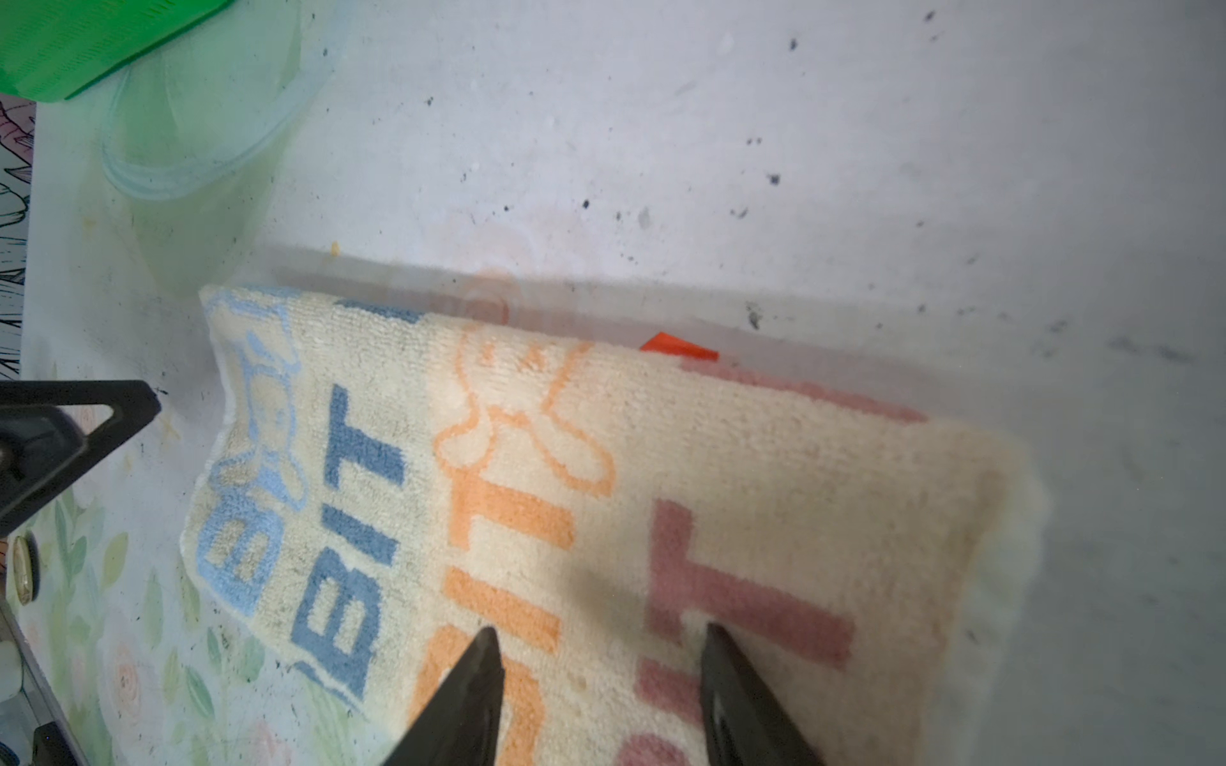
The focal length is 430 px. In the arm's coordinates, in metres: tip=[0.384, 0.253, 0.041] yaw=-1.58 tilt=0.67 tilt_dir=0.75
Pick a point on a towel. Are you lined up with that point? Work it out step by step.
Towel: pixel (453, 477)
Spot straight below the gripper: (617, 628)
Gap right in the picture ≈ -0.051 m
Gap up in the picture ≈ 0.032 m
Picture right, in the arm's axes = (cos(yaw), sin(yaw)) = (cos(-1.58), sin(-1.58)) = (-0.009, -1.000)
Picture up, in the arm's axes = (-sin(yaw), cos(yaw)) = (1.000, -0.009)
Move = gap right * picture right + gap up * picture up = -0.051 * (-0.009, -1.000) + 0.032 * (1.000, -0.009) = (0.032, 0.051) m
New position = tip + move = (0.384, 0.253) + (0.032, 0.051) = (0.416, 0.304) m
Length of the move = sqrt(0.032^2 + 0.051^2) = 0.060 m
Lined up (within 0.02 m)? 0.060 >= 0.02, so no
